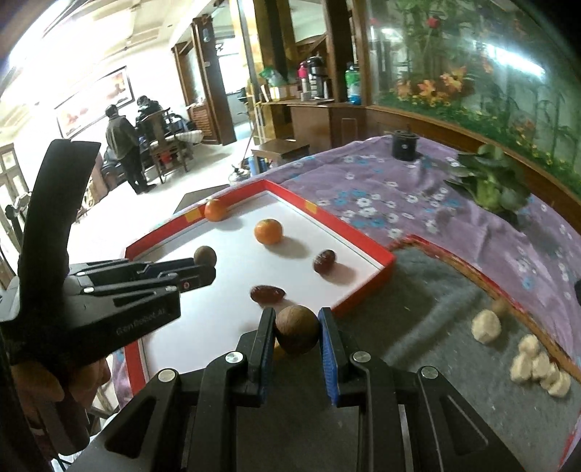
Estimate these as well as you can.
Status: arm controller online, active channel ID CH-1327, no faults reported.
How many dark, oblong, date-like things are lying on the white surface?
There are two of them.
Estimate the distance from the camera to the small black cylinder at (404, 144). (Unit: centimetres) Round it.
41 centimeters.
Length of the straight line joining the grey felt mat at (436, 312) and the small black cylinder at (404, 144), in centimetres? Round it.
40 centimeters.
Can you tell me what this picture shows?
It shows a robot's gripper over a table with a red-edged white board, a patterned cloth and some small fruit-like objects, with a room in the background.
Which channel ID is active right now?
CH-1327
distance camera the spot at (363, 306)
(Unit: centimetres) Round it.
20 centimeters.
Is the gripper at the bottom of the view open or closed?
It looks closed around a round brown object.
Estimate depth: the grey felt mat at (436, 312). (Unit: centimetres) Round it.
18 centimeters.
